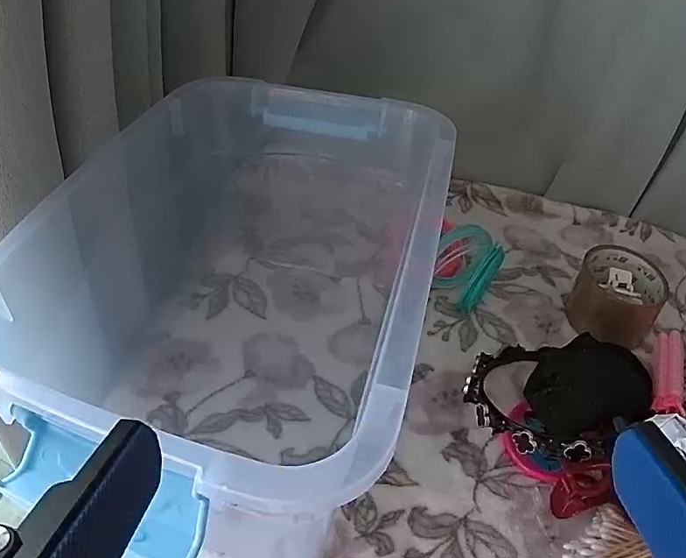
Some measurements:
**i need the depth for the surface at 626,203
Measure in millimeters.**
That's 548 millimeters.

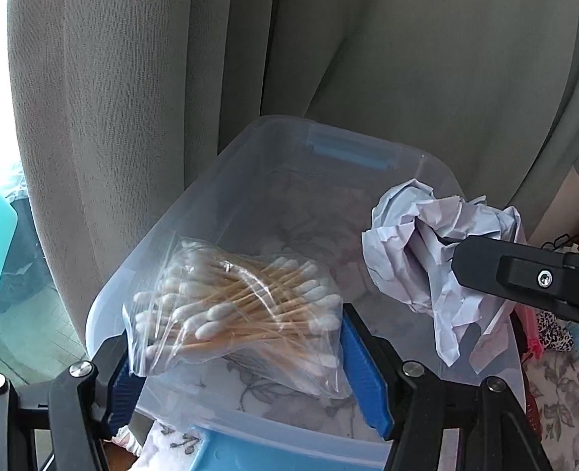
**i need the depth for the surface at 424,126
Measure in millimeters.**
That's 468 millimeters.

